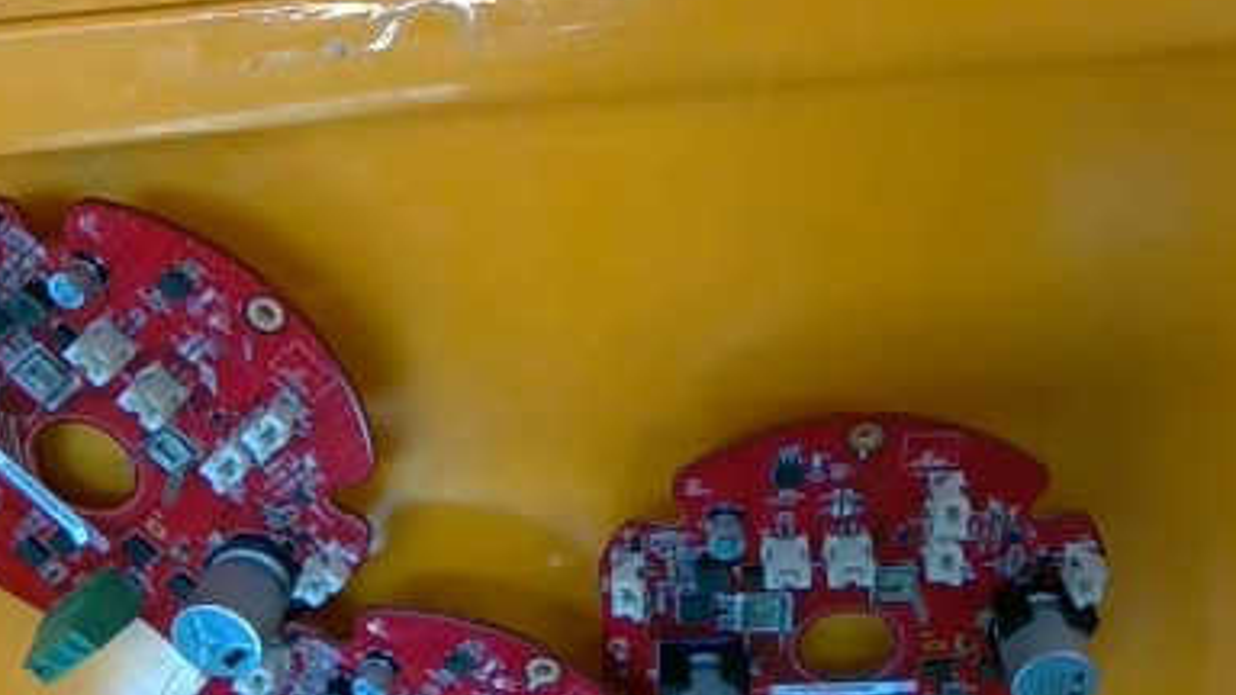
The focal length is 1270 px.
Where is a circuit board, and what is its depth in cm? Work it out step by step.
Location: (751, 561)
Endpoints: (603, 595), (1102, 595)
Size in the image = 1102 − 603 = 499 px
True size ≈ 9.0 cm
Depth = focal length × true size ÷ size in the image = 1270 × 9.0 ÷ 499 = 22.9 cm
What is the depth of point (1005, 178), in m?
0.218
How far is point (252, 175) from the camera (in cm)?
21.4
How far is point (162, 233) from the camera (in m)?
0.202
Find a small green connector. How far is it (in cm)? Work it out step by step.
Location: (98, 609)
Endpoints: (60, 602), (100, 648)
Size in the image = √((100 − 60)² + (648 − 602)²) = 61 px
True size ≈ 1.1 cm
Depth = focal length × true size ÷ size in the image = 1270 × 1.1 ÷ 61 = 22.9 cm
